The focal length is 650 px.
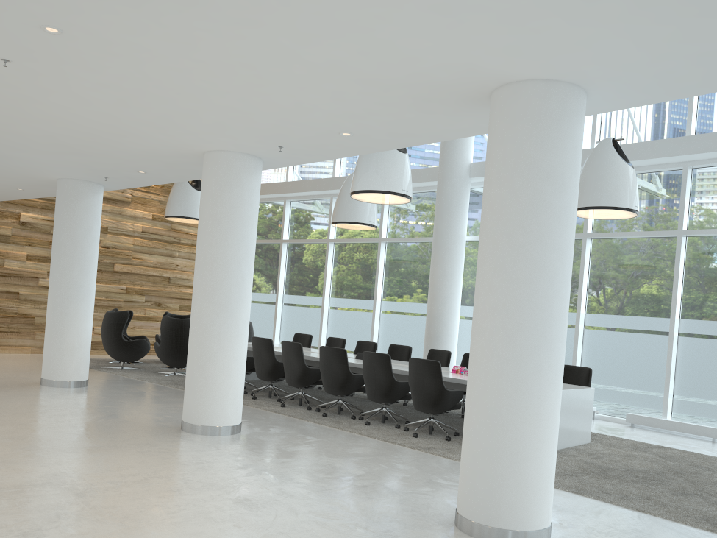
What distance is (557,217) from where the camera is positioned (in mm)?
4395

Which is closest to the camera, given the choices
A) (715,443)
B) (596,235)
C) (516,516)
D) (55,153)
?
(516,516)

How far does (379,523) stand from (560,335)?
71.1 inches

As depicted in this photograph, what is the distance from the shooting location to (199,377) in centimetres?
703

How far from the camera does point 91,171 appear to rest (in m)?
9.08

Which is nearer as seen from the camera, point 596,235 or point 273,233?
point 596,235

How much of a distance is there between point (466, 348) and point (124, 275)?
834 cm

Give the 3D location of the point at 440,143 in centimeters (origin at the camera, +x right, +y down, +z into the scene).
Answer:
(175, -268, 1421)

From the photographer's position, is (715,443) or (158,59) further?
(715,443)

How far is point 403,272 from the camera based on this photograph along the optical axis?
14482mm

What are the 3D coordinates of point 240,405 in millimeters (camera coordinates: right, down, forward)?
(-1327, 1542, 7255)

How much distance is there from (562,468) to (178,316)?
10.4 meters

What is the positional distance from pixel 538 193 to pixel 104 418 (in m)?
5.62

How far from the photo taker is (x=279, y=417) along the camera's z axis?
8502 mm

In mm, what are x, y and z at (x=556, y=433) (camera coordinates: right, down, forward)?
(1356, 1123, 4412)

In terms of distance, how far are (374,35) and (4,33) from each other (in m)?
2.48

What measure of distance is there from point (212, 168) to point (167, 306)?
395 inches

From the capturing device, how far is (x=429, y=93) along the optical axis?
4.90 m

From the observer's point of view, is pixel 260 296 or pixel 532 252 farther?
pixel 260 296

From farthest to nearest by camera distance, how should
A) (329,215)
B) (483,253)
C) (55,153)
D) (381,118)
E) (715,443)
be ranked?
(329,215) → (715,443) → (55,153) → (381,118) → (483,253)

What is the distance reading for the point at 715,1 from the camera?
328cm

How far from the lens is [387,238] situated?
577 inches

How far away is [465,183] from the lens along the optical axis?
12.9 m
